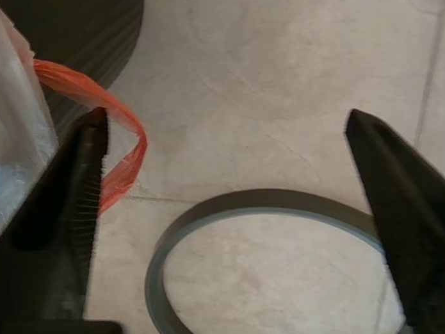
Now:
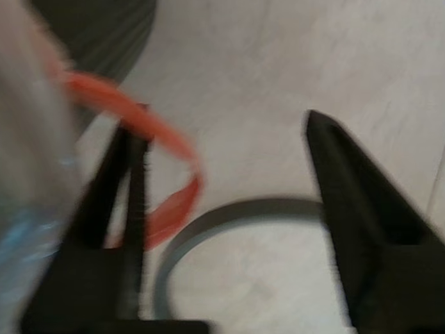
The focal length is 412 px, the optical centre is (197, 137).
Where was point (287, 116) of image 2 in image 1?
[267, 113]
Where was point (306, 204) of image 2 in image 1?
[292, 197]
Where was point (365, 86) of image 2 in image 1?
[338, 84]
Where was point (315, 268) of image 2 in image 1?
[300, 257]
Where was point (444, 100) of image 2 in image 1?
[412, 96]
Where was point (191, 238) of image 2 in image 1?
[181, 229]
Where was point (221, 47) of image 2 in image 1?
[204, 49]
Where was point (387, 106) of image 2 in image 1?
[360, 103]
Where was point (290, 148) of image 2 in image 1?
[271, 143]
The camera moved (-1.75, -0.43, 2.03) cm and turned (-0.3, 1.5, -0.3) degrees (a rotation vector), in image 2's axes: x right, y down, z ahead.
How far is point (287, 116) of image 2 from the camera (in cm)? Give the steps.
Same point in image 1: (267, 113)
Lens distortion: small
Without the rotation = (267, 113) rotated by (0.3, -1.5, 0.3) degrees = (256, 111)
Disparity in x = 256 - 287 = -31 px
Pixels from centre = 256 - 197 = 59 px
Depth = (focal length * move right - pixels from centre * move ahead) / disparity = (412 * (-1.75) - 59 * 2.03) / (-31) = (-721 - 119.77) / (-31) = -840.77 / (-31) = 27.1 cm
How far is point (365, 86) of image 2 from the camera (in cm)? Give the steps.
Same point in image 1: (338, 84)
Lens distortion: small
Without the rotation = (338, 84) rotated by (0.3, -1.5, 0.3) degrees = (326, 83)
Disparity in x = 326 - 365 = -39 px
Pixels from centre = 326 - 197 = 129 px
Depth = (focal length * move right - pixels from centre * move ahead) / disparity = (412 * (-1.75) - 129 * 2.03) / (-39) = (-721 - 261.87) / (-39) = -982.87 / (-39) = 25.2 cm
